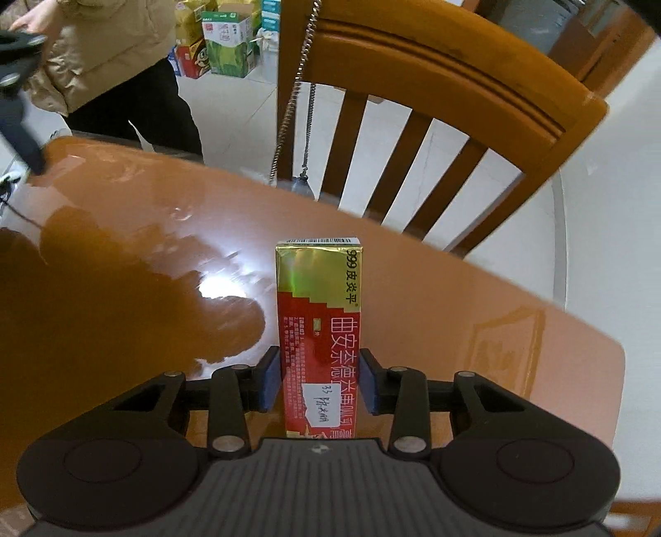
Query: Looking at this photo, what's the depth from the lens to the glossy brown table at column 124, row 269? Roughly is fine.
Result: 207 mm.
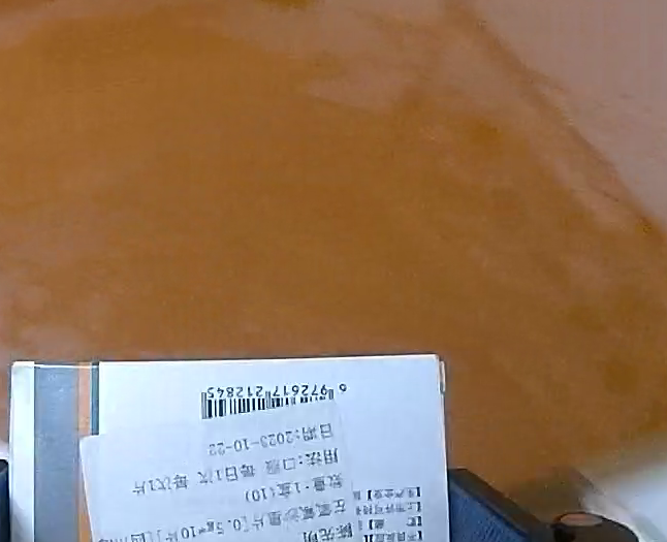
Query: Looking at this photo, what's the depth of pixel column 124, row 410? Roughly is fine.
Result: 116 mm.
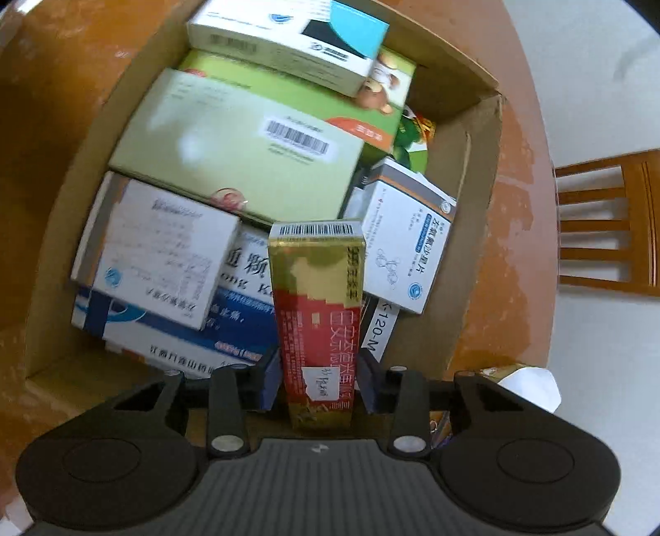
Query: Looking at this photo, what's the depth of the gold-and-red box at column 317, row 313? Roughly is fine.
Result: 117 mm.
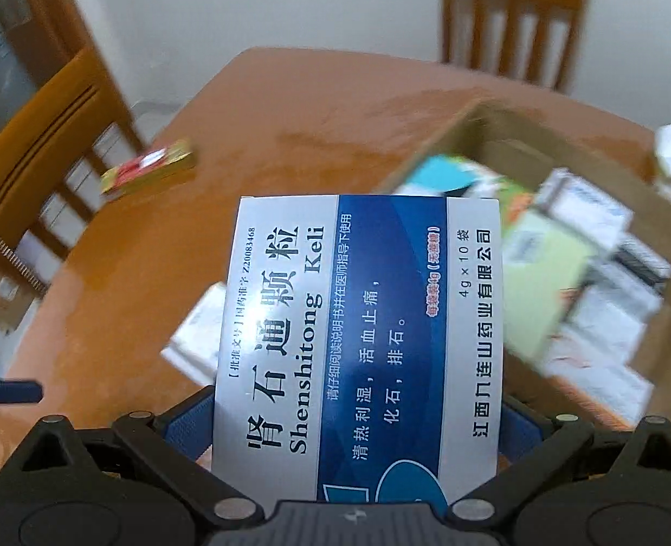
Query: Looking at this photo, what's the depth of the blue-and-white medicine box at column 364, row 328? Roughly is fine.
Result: 114 mm.
